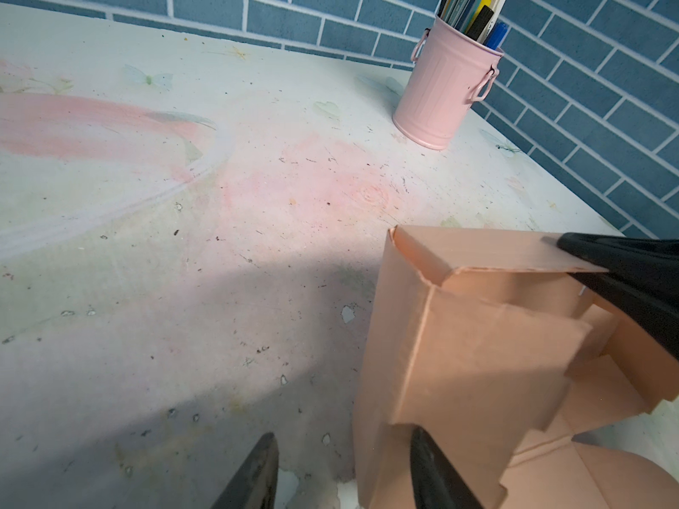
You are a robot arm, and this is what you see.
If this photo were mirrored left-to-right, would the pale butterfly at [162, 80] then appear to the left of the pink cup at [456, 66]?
No
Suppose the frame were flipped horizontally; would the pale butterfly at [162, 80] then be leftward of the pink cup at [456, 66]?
No
